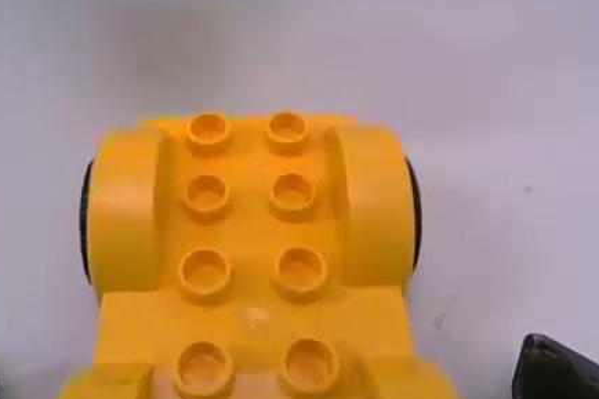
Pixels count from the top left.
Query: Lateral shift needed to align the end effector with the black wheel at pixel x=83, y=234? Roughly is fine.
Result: 3 cm to the left
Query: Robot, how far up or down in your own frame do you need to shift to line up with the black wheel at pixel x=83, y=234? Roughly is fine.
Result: 2 cm up
